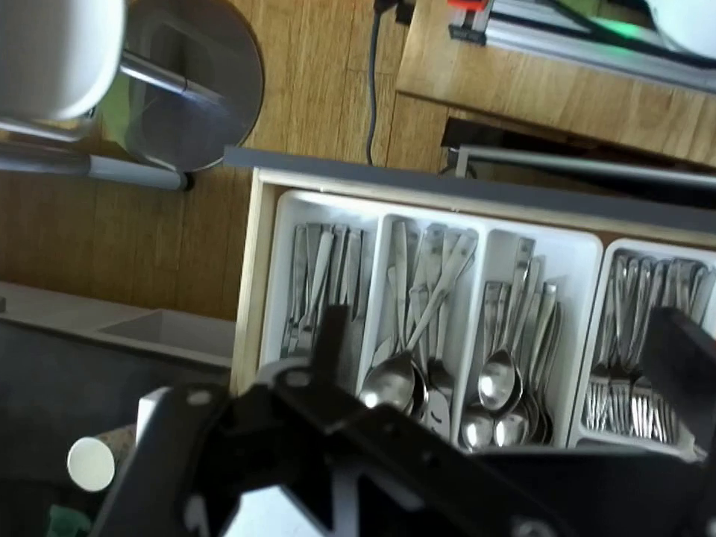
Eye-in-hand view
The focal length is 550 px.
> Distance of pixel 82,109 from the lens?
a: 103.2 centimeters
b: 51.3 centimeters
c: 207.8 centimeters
a: 103.2 centimeters
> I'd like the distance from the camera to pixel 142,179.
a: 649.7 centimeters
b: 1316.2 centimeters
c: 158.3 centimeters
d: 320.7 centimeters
c: 158.3 centimeters
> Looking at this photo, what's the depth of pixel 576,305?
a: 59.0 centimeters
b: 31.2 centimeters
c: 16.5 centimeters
a: 59.0 centimeters
